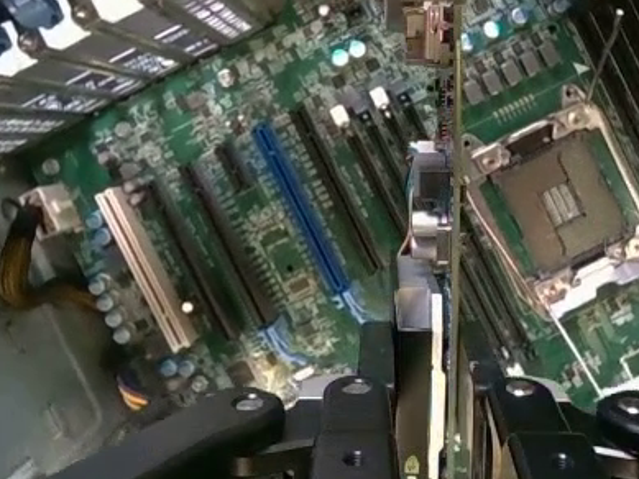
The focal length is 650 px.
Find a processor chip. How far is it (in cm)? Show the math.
Location: (565, 210)
Edges: (539, 151), (587, 260)
Size in pixels = √((587 − 539)² + (260 − 151)²) = 119 px
Physical size ≈ 5.9 cm
Depth = focal length × physical size / size in pixels = 650 × 5.9 / 119 = 32.2 cm
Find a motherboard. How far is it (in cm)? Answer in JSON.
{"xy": [237, 191], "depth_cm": 31.4}
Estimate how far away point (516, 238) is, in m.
0.319
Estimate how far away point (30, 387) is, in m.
0.267
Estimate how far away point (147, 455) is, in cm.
8.7
